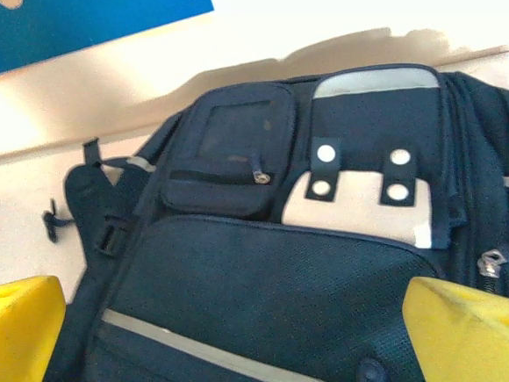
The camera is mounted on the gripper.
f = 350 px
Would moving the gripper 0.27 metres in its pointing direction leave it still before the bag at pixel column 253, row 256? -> No.
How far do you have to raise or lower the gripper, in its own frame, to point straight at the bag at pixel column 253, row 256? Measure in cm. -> Down 10.4 centimetres.
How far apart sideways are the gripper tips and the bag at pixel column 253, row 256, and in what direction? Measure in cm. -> Right 1.6 centimetres.
